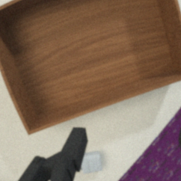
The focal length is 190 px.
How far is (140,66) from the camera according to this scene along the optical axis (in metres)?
0.256

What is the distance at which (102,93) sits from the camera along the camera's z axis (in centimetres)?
25.5

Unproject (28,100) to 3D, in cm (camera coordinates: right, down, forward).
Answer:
(-8.7, 1.2, 25.0)

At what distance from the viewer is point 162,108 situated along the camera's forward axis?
27.7 centimetres

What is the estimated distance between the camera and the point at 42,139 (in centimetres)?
27.3

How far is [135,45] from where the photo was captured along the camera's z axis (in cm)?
24.9

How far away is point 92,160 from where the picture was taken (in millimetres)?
270

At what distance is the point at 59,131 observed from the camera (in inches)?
10.72

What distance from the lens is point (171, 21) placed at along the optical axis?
0.715ft

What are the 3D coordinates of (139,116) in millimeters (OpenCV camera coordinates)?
(75, 40, 276)

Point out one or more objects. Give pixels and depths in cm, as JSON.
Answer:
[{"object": "plug", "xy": [91, 162], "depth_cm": 27.1}, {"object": "bin", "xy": [90, 43], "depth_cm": 24.5}]
